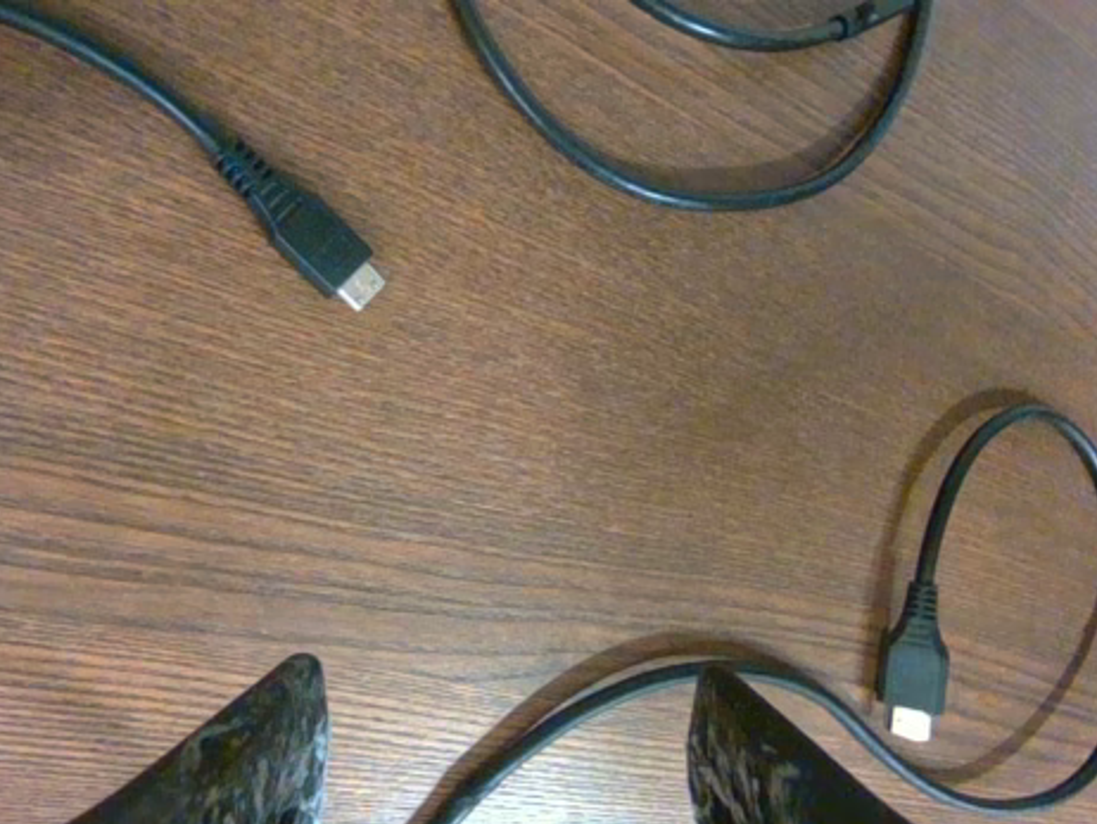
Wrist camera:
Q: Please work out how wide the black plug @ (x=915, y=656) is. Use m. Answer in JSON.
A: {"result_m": 0.021}
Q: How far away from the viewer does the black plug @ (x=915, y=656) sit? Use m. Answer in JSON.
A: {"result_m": 0.256}
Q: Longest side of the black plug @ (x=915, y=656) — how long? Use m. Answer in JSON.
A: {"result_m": 0.054}
